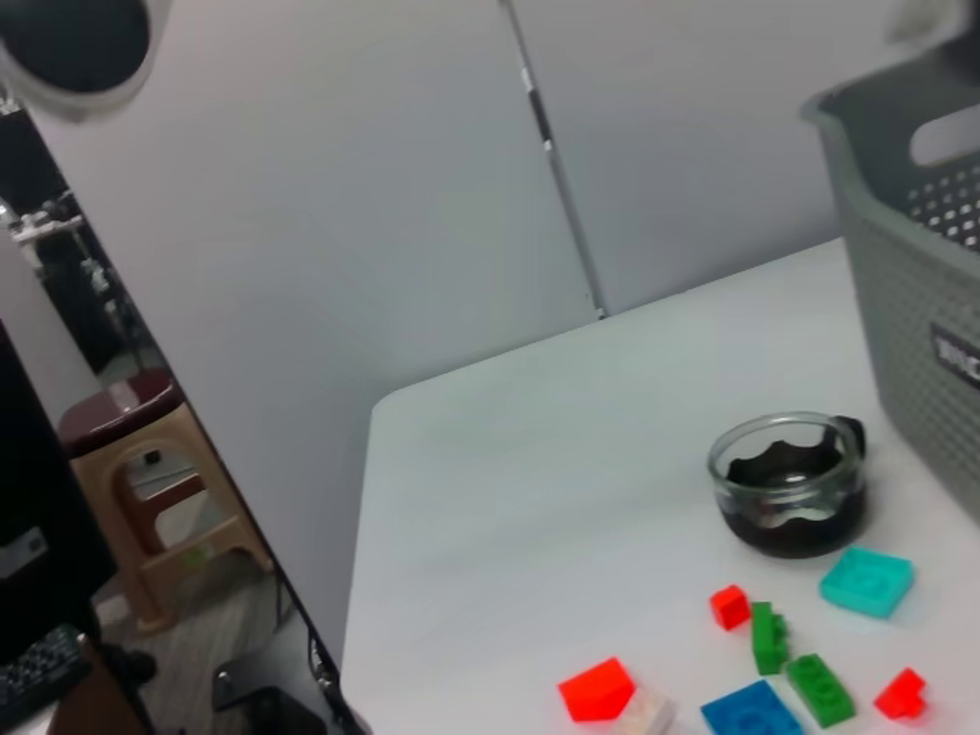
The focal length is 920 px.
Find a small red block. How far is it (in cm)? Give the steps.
Position in the image: (729, 604)
Opposite edges: (714, 616), (747, 599)
Span in pixels = sqrt((747 - 714)^2 + (616 - 599)^2) = 37 px
Physical span: about 1.8 cm
Distance = focal length * physical span / span in pixels = 920 * 1.8 / 37 = 44.8 cm
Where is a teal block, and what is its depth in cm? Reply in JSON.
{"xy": [868, 582], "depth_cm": 44.0}
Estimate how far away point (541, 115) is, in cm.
76.0
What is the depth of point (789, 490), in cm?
45.4
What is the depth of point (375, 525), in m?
0.66
